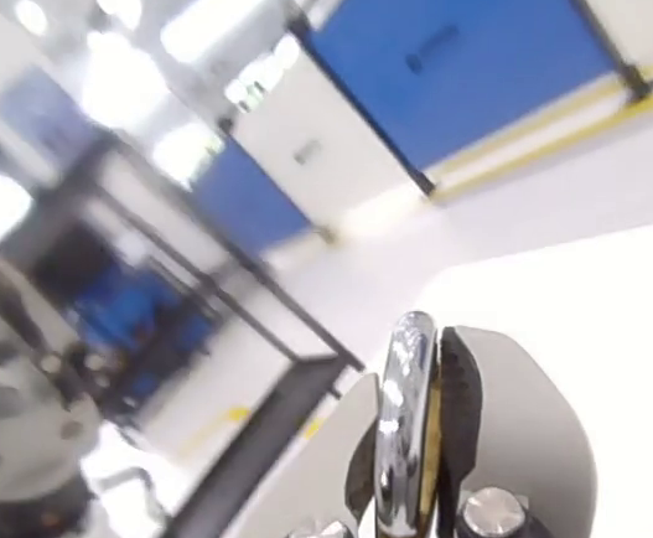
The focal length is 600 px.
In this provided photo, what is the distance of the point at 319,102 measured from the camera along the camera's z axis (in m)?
3.561

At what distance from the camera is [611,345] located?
0.411 meters

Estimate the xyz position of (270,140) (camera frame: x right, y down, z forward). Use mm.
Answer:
(-336, -776, 4053)

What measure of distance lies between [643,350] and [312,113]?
3.398 meters

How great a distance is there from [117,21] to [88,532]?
4894 millimetres

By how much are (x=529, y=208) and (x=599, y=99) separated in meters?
0.595

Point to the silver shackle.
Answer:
(400, 373)

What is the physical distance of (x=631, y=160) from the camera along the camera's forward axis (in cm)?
199.3

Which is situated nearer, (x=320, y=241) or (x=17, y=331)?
(x=17, y=331)

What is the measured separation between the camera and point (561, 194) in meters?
2.228

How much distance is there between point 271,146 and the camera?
4.100 m

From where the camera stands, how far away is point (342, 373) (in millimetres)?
1445

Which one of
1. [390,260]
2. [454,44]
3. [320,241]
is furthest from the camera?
[320,241]

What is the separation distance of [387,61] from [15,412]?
10.022ft

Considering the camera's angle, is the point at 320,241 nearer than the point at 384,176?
No

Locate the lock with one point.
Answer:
[400, 511]

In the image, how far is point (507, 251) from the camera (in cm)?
225.7

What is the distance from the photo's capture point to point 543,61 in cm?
256.3

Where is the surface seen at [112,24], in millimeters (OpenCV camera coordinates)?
(-1445, -1641, 4697)
